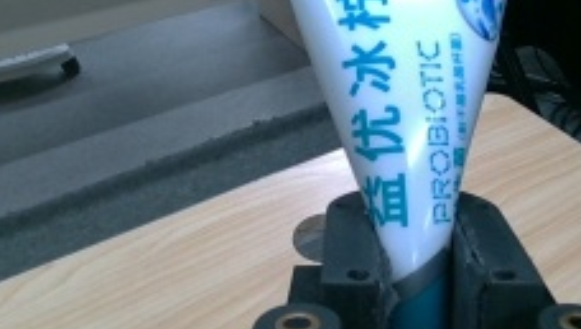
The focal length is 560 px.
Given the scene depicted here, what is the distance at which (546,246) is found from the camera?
37.9 centimetres

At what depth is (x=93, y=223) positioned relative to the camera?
1.377 meters

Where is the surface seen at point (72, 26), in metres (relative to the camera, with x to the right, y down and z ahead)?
(-0.482, -0.305, 1.324)

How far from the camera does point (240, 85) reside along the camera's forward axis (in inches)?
70.86

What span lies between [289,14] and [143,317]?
177.2 cm

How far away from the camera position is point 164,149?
156.6 centimetres

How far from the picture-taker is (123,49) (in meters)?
2.039

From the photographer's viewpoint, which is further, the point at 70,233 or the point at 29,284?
the point at 70,233

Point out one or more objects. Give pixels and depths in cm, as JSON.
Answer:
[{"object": "white-and-teal tube", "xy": [403, 93], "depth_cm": 7.8}]

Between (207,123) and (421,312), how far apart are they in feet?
5.212

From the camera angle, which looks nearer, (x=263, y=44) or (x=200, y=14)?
(x=263, y=44)

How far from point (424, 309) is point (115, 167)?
1515 mm

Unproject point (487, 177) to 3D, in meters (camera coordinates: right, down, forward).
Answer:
(0.164, 0.010, 0.444)

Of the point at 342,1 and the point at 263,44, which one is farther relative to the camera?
the point at 263,44

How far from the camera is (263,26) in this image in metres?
2.107

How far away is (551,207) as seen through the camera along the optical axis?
1.343 feet

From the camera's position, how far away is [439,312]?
8.4 centimetres

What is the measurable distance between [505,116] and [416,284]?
1.533 feet
